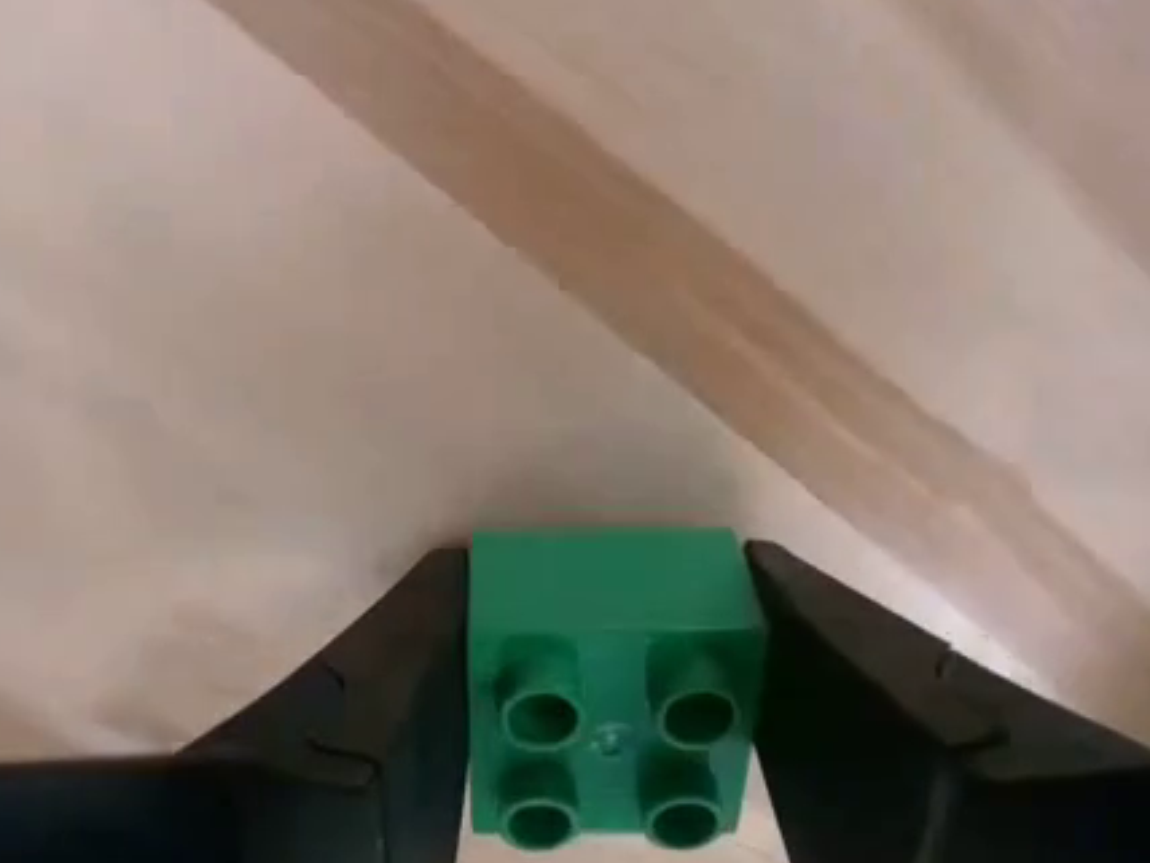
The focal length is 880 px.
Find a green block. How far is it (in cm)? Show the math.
Location: (613, 614)
Edge pixels: (616, 530), (616, 832)
Span in the image = 832 - 530 = 302 px
Actual span ≈ 3.4 cm
Depth = focal length * actual span / span in the image = 880 * 3.4 / 302 = 9.9 cm
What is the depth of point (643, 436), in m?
0.109
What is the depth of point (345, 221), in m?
0.097
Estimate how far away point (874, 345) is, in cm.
10.5
